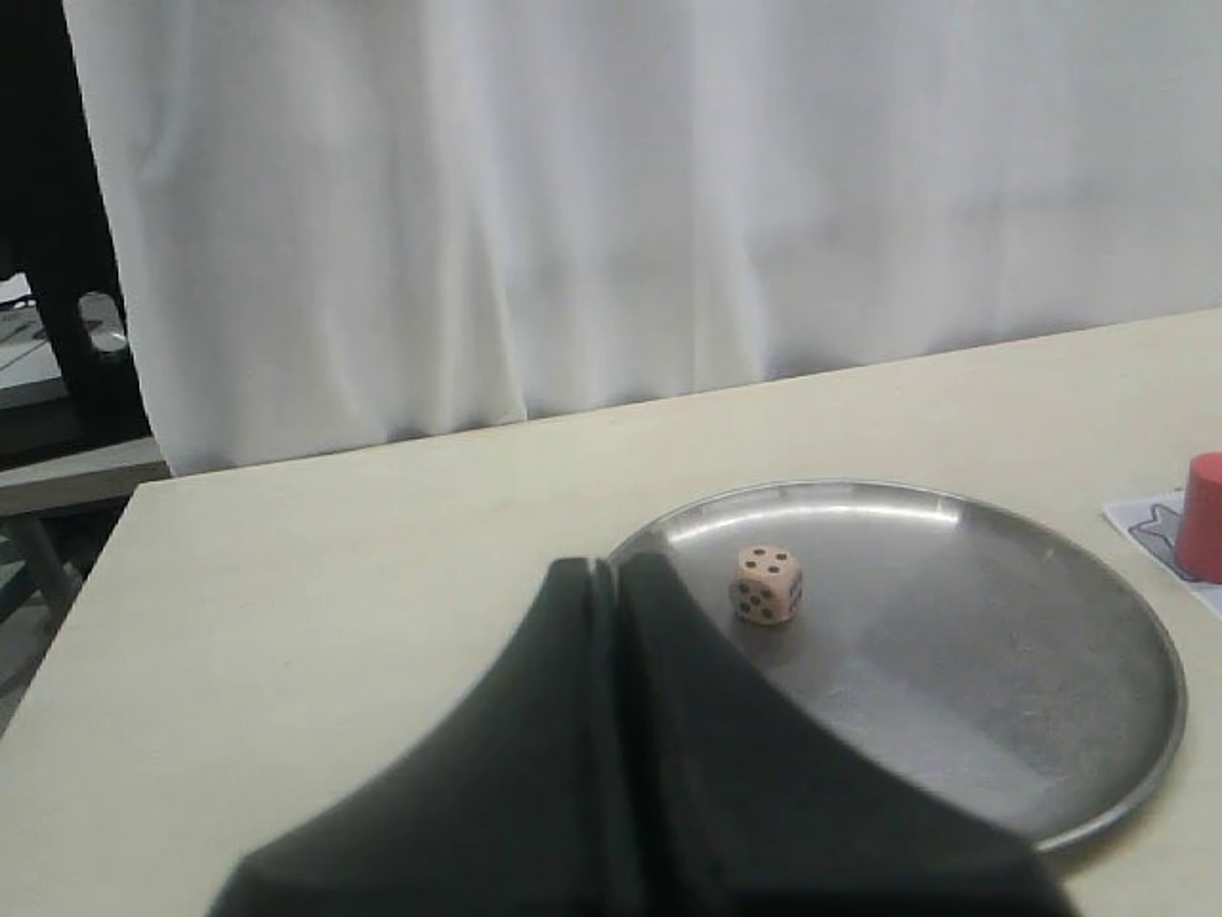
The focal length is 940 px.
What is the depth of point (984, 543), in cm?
48.9
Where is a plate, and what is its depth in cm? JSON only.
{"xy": [974, 650], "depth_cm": 41.6}
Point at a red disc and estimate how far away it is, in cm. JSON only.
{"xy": [1198, 545], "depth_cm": 45.8}
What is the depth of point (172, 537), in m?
0.586
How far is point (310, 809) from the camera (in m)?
0.380
